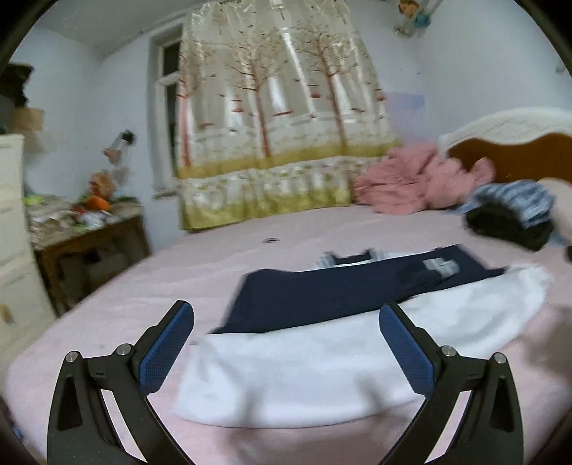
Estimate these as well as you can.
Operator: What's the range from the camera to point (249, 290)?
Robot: 1.5 ft
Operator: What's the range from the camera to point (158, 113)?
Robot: 4.6 ft
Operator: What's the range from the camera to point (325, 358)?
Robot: 0.8 ft
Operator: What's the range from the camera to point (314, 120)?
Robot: 4.0 ft
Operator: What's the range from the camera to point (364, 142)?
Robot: 4.3 ft
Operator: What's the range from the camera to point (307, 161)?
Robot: 4.3 ft
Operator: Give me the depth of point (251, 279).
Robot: 1.7 ft
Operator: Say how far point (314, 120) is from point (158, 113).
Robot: 4.2 ft
